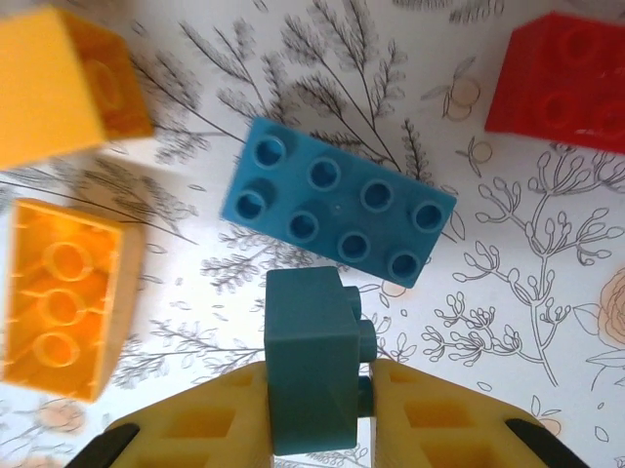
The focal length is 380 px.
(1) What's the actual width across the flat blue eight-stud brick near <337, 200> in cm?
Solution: 3.1
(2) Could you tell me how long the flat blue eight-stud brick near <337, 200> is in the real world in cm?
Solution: 6.2
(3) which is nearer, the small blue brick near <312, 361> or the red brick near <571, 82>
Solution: small blue brick
